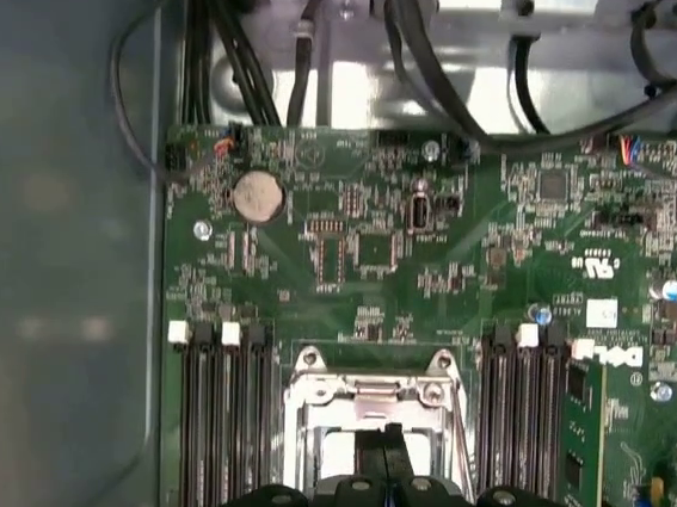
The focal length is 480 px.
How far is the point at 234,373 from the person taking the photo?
197 mm

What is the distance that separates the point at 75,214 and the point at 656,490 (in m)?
0.24

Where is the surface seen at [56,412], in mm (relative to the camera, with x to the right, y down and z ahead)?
(-80, 45, 135)

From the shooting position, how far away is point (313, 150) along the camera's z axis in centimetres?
19.9

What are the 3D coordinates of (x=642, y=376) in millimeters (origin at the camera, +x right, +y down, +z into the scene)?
(129, 52, 194)

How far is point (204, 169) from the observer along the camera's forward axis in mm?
200

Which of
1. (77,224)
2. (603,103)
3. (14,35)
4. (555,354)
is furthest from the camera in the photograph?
(603,103)

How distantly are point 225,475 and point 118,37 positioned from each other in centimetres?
17.2

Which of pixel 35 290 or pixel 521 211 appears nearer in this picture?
pixel 35 290

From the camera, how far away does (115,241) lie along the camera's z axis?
166 millimetres

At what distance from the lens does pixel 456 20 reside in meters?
0.12

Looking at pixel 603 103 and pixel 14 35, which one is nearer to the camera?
pixel 14 35

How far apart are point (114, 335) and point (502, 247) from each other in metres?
0.15

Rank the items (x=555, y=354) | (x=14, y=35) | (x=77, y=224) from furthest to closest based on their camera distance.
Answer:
(x=555, y=354) → (x=77, y=224) → (x=14, y=35)

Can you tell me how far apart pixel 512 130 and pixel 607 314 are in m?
0.09

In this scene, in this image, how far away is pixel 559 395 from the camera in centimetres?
18.9

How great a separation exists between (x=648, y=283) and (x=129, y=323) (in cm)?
21.0

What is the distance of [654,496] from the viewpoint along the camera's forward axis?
18.7 centimetres

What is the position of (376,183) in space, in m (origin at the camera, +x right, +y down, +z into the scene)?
(0.016, -0.029, 0.198)

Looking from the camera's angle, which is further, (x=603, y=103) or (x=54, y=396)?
(x=603, y=103)

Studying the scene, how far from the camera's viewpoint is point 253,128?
0.655 ft

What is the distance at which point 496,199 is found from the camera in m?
0.20

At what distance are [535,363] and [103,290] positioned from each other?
16.5 centimetres
